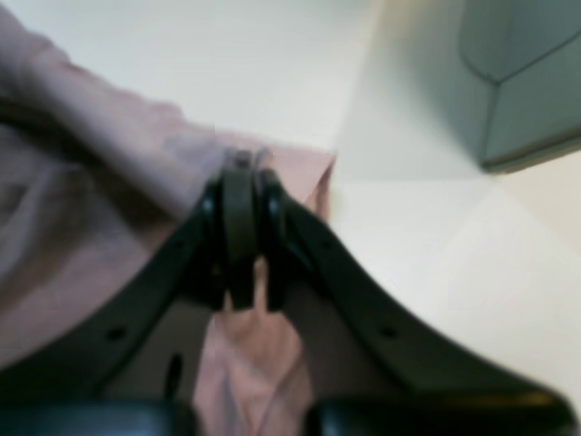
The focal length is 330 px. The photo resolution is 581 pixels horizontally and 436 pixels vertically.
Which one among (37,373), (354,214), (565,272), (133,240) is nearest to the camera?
(37,373)

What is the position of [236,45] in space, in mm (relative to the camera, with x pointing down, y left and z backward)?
(-135, 43, -258)

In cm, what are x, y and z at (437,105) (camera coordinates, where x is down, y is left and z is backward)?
(-11.0, -14.1, -34.0)

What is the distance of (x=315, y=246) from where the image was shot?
0.084 metres

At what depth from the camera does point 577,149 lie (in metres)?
0.279

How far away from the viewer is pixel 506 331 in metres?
0.320

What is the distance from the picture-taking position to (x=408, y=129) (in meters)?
0.317

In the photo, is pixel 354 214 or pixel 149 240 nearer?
pixel 149 240

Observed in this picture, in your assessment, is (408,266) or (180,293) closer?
(180,293)

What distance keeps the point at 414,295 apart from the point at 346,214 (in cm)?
8.8

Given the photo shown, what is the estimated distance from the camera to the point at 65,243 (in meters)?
0.171

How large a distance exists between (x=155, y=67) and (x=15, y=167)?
113mm

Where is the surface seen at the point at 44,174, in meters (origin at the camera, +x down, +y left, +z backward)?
(-0.024, 0.137, -0.170)

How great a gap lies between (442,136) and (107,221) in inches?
11.93

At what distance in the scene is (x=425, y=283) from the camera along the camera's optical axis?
291mm

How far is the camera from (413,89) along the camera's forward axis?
0.330 meters

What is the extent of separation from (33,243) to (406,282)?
0.262 meters

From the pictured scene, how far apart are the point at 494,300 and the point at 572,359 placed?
0.114 m

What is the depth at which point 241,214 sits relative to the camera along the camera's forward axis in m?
0.093

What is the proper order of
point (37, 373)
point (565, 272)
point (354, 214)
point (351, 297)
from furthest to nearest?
point (565, 272) > point (354, 214) > point (351, 297) > point (37, 373)

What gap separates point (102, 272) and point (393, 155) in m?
0.248

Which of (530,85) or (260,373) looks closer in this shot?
(260,373)

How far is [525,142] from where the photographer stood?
308 mm
